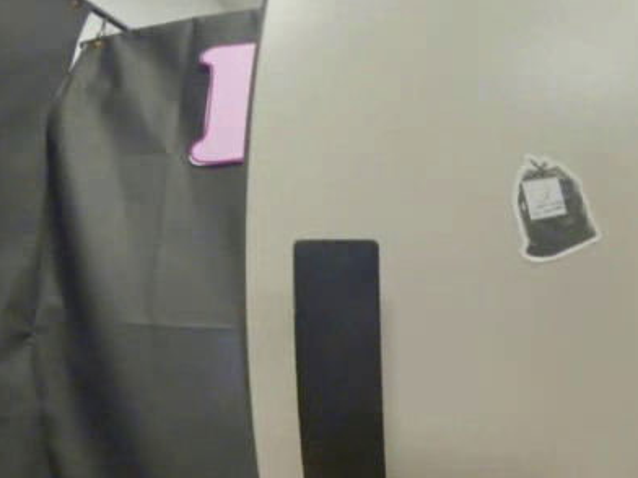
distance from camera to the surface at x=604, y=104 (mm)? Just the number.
172
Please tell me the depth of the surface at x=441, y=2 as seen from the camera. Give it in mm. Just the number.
186
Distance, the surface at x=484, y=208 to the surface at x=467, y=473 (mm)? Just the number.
108
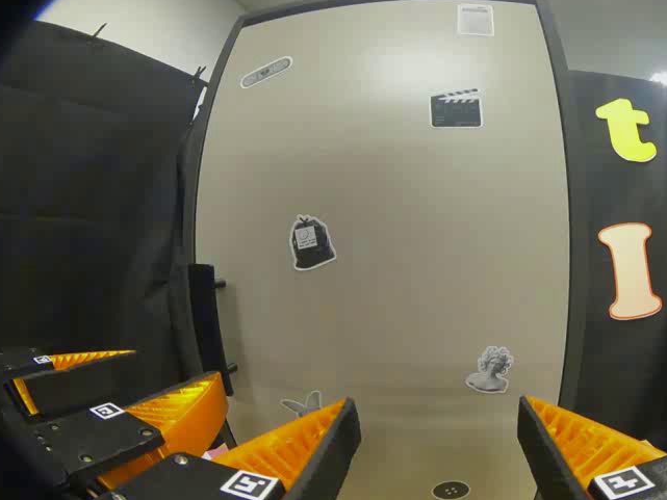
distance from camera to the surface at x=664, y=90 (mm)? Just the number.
525
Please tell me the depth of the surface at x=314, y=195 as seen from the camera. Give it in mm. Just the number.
297
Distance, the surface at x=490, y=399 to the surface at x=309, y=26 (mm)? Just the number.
487
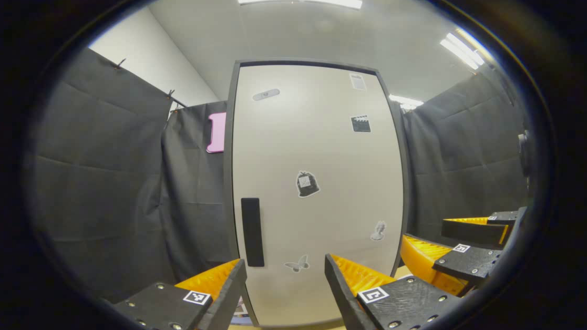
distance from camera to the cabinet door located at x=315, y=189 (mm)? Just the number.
329
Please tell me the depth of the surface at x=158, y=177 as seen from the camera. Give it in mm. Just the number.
891
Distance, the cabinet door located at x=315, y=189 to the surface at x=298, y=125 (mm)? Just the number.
153
